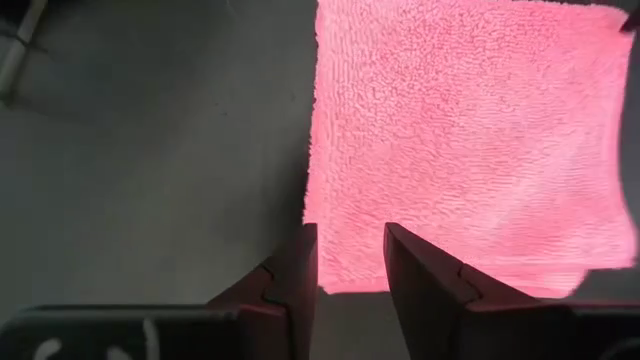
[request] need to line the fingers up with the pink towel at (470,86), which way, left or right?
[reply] Right
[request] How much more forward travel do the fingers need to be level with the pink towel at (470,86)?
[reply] 8.4 cm
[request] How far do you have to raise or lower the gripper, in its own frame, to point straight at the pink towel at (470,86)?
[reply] Up: 4.5 cm
